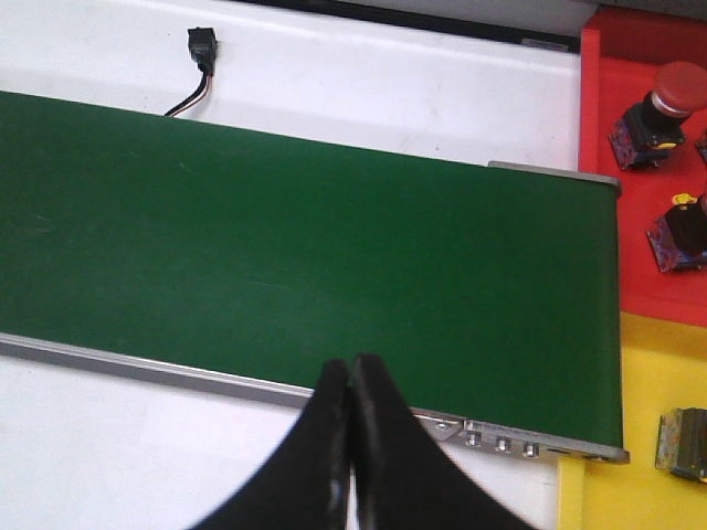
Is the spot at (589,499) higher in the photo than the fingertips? No
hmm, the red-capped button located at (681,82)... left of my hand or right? right
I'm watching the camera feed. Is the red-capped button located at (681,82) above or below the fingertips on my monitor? Above
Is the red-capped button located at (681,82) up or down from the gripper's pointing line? up
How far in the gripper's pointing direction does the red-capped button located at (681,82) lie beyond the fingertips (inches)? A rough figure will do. 10
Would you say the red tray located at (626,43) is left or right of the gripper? right
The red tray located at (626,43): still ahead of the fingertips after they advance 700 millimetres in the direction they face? No
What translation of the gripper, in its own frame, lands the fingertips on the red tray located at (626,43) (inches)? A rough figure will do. right 8, up 3 and forward 14
